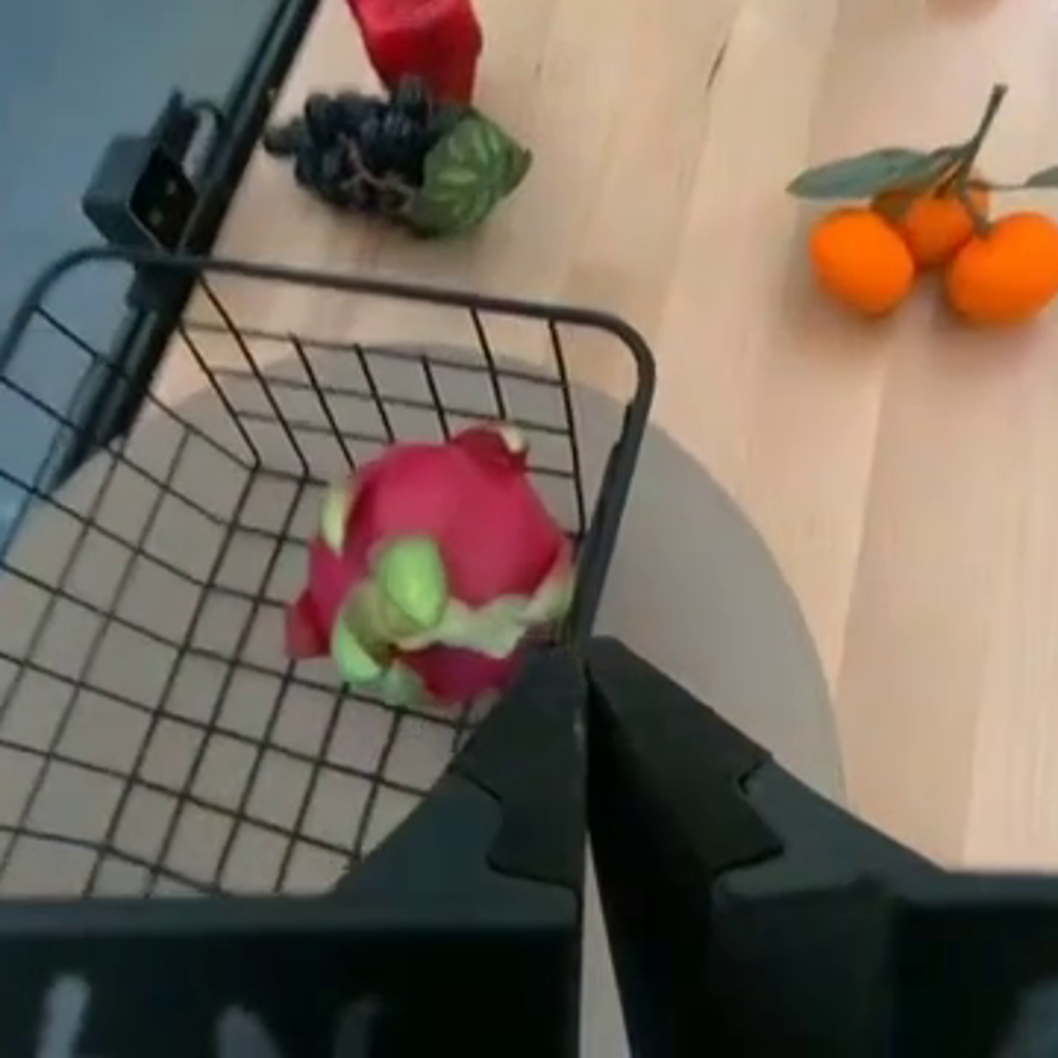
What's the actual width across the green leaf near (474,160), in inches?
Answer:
1.5in or so.
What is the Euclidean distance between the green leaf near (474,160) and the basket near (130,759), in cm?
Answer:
I'd say 29.0cm.
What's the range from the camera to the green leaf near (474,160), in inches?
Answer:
15.8in.
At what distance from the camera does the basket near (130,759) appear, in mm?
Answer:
Depth: 386mm.
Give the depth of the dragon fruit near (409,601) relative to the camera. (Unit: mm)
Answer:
Around 234mm.
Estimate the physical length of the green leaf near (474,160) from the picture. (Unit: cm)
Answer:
Looks like 5.5cm.
